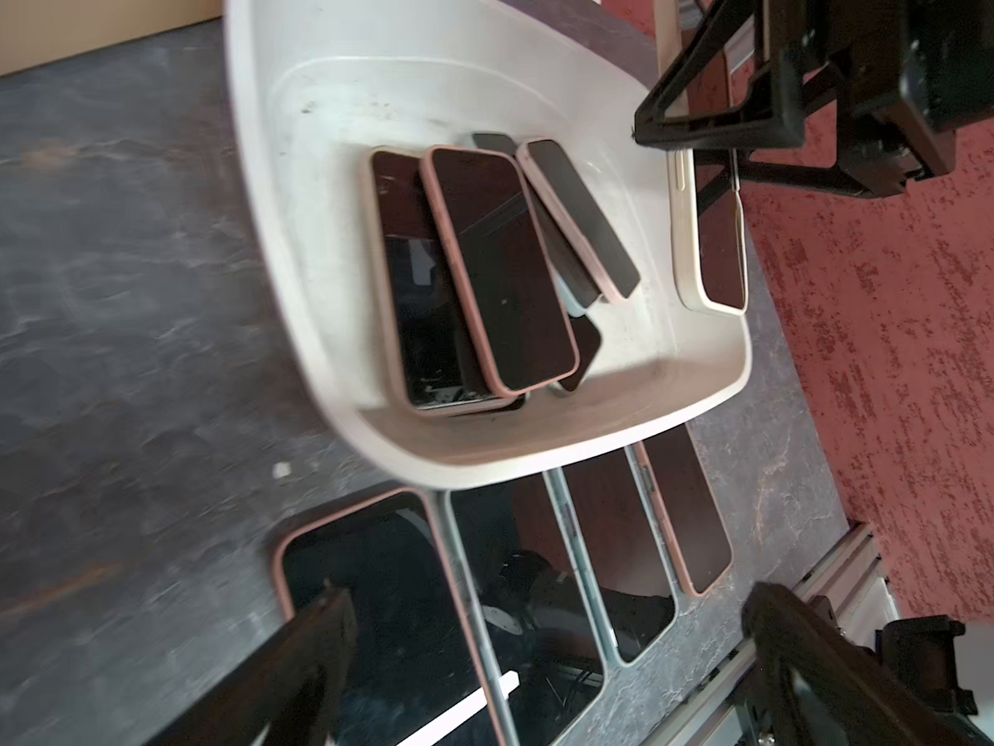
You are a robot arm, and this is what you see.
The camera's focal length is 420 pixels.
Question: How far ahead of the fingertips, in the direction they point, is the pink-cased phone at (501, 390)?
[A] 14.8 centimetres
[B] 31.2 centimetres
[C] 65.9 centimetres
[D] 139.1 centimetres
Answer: [A] 14.8 centimetres

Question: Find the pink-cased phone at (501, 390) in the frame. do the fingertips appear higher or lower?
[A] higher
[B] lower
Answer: [B] lower

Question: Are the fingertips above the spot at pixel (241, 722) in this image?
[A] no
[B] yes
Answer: [B] yes

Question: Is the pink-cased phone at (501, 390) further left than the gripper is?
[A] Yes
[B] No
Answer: [A] Yes

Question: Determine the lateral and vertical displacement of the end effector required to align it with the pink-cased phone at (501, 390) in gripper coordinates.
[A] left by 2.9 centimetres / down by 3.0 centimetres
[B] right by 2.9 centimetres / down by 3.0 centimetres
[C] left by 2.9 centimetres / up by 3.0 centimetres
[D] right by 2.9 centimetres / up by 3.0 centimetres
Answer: [A] left by 2.9 centimetres / down by 3.0 centimetres

